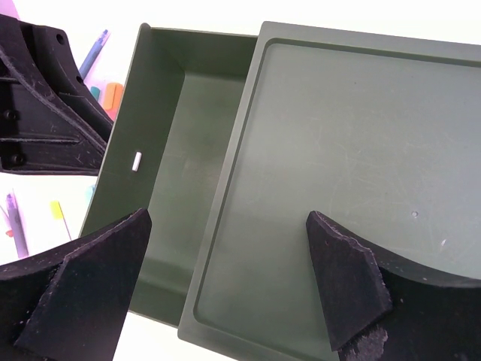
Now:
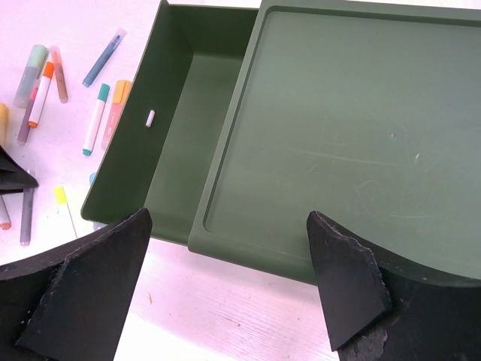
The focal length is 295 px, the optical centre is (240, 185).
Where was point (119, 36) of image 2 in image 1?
[106, 30]
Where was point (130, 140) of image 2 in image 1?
[115, 190]
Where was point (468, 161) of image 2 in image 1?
out of view
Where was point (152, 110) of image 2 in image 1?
[138, 152]
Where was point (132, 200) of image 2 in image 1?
hidden
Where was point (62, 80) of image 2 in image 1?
hidden
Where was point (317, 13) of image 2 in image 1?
[328, 46]
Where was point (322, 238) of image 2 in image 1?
on the gripper
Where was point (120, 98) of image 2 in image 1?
[111, 105]
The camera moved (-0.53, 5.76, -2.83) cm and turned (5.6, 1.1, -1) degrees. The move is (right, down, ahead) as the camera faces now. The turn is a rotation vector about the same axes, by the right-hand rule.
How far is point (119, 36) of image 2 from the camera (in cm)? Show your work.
Match in image 1: (106, 30)
Lens distortion: small
Without the rotation = (106, 30) rotated by (-5.6, -1.1, 1) degrees = (108, 62)
Disparity in y = 62 - 36 = 26 px
Pixels from centre = 62 - 185 = -123 px
Depth = (focal length · move down - pixels from centre · move ahead) / disparity = (295 · 5.76 - (-123) · (-2.83)) / 26 = (1699.2 - 348.09) / 26 = 1351.11 / 26 = 52.0 cm
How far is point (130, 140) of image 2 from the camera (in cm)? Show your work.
Match in image 1: (115, 190)
Lens distortion: small
Without the rotation = (115, 190) rotated by (-5.6, -1.1, 1) degrees = (107, 217)
Disparity in y = 217 - 140 = 77 px
Pixels from centre = 217 - 185 = 32 px
Depth = (focal length · move down - pixels from centre · move ahead) / disparity = (295 · 5.76 - 32 · (-2.83)) / 77 = (1699.2 - (-90.56)) / 77 = 1789.76 / 77 = 23.2 cm
